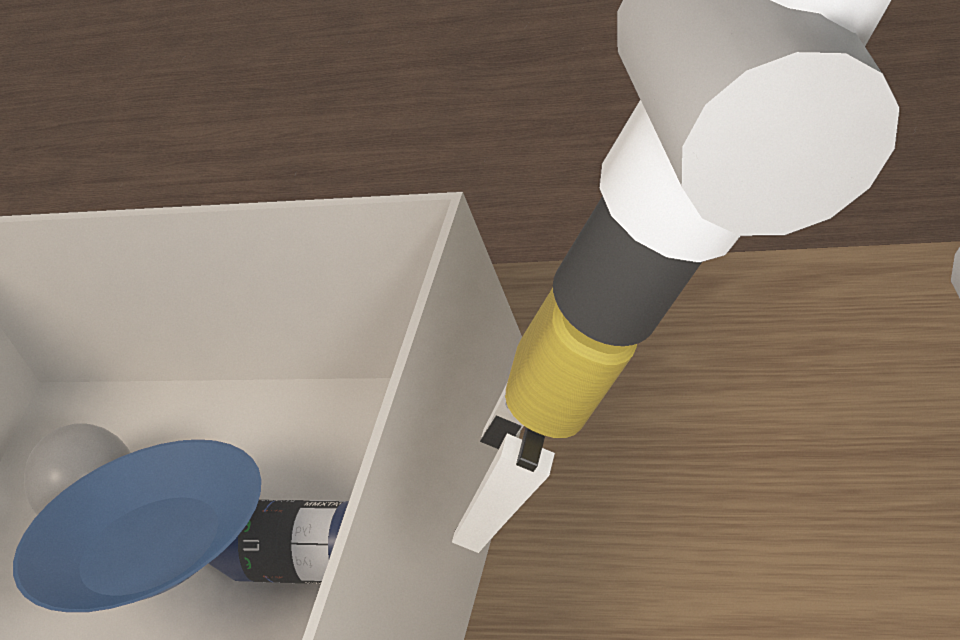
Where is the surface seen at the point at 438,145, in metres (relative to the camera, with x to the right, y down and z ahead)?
(-0.064, -0.270, 2.781)

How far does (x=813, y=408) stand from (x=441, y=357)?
0.242 m

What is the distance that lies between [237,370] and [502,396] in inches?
17.93

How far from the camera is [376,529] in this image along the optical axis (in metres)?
0.966

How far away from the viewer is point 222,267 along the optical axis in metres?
1.193

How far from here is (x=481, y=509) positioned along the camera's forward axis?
0.813 m

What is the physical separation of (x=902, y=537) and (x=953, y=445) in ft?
0.235

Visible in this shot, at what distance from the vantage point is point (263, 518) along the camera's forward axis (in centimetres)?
111.7

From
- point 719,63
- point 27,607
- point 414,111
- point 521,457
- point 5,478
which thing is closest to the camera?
point 719,63

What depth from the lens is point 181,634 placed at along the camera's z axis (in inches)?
44.93

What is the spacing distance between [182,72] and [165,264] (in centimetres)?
198.5

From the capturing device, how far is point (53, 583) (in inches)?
43.25

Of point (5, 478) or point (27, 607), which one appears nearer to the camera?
point (27, 607)

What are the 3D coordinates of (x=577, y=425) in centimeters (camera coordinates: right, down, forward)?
(4.2, 4.6, 77.7)

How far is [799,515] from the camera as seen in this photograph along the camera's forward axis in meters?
1.068

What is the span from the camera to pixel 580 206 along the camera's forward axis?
8.500 ft

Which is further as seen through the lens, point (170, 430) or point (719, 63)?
point (170, 430)

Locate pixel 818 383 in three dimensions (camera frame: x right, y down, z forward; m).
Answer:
(0.213, 0.040, 1.133)

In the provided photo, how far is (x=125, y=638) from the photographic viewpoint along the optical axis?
3.782 ft

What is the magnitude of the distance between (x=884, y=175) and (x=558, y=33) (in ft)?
2.172

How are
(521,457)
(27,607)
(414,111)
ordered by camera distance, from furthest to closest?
(414,111) → (27,607) → (521,457)

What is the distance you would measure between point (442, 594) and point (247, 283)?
0.273 metres

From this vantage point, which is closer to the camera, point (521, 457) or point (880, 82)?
point (880, 82)
